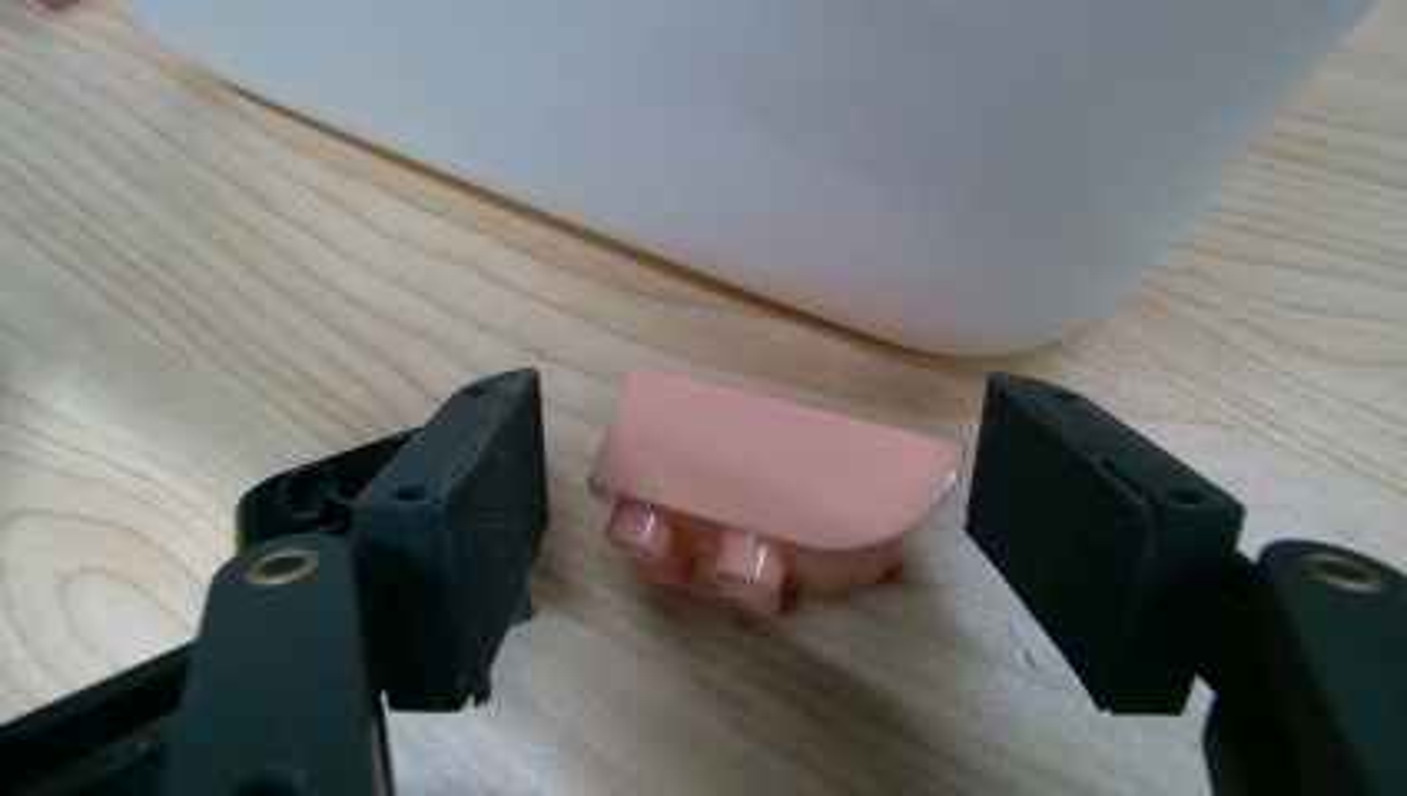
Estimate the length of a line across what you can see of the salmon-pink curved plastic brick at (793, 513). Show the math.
Physical size ≈ 3.6 cm
Endpoints: (597, 466), (900, 539)
Apparent size = √((900 - 597)² + (539 - 466)²) = 312 px
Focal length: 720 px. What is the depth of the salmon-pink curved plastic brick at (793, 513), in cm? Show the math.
Depth = focal length · physical size / apparent size = 720 · 3.6 / 312 = 8.3 cm
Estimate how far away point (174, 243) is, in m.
0.169
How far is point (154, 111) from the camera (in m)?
0.191
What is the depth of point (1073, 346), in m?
0.134
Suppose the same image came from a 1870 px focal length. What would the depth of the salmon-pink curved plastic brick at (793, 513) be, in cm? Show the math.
Depth = focal length · physical size / apparent size = 1870 · 3.6 / 312 = 21.6 cm
